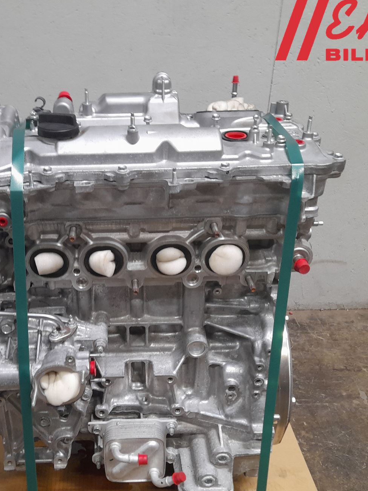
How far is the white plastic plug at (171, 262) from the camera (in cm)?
79.5
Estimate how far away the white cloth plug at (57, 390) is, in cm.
83.0
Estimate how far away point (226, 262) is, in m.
0.769
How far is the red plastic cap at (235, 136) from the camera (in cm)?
79.0
